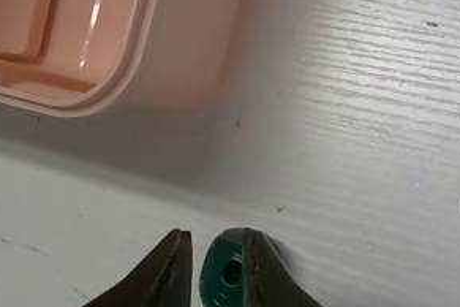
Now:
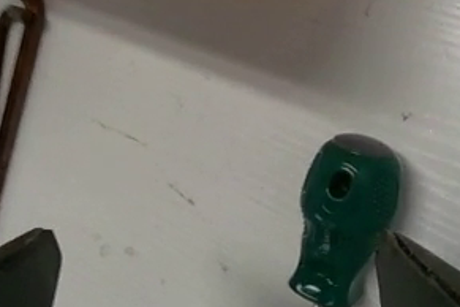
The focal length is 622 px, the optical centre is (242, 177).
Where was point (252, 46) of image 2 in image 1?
[141, 158]
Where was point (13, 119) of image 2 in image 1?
out of view
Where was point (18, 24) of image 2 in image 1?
out of view
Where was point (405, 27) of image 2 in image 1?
[270, 135]
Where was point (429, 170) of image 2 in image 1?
[303, 251]
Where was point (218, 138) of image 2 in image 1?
[118, 242]
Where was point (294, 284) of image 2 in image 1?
out of view
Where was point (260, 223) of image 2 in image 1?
out of view
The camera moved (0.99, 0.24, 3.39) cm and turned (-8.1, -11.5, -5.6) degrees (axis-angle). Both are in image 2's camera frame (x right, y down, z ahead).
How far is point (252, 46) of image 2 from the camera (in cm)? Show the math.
Match in image 1: (141, 158)
Lens distortion: small
Without the rotation = (141, 158) rotated by (8.1, 11.5, 5.6) degrees = (273, 66)
Parallax in x = 273 - 252 = 21 px
Pixels from centre = 273 - 242 = 31 px
Depth = (focal length * move right - pixels from centre * move ahead) / parallax = (622 * 0.99 - 31 * 3.39) / 21 = (615.78 - 105.09) / 21 = 510.69 / 21 = 24.3 cm
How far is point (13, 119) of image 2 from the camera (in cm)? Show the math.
Match in image 1: out of view, so can't triangulate
Estimated depth ≈ 31.4 cm
